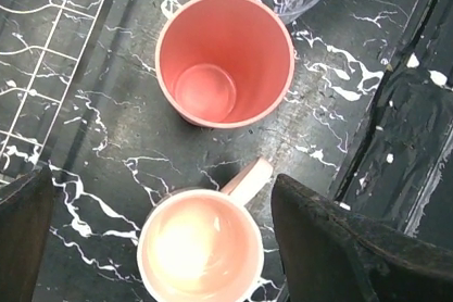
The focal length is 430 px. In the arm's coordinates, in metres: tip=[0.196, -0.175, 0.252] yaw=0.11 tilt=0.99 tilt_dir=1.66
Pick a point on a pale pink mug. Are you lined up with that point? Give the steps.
Pale pink mug: at (200, 255)
Spot straight below the gripper: (155, 181)
Gap right in the picture: about 0.040 m
Gap up in the picture: about -0.065 m
Picture right, in the arm's axes = (cos(yaw), sin(yaw)) = (cos(0.11), sin(0.11)) = (0.994, 0.110)
Picture up, in the arm's axes = (-sin(yaw), cos(yaw)) = (-0.110, 0.994)
Move = gap right * picture right + gap up * picture up = 0.040 * (0.994, 0.110) + (-0.065) * (-0.110, 0.994) = (0.047, -0.060) m
Goal = tip + move = (0.196, -0.175) + (0.047, -0.060) = (0.243, -0.235) m
Distance to move = sqrt(0.047^2 + (-0.060)^2) = 0.076 m
Lined up (within 0.02 m)? 0.076 >= 0.02, so no
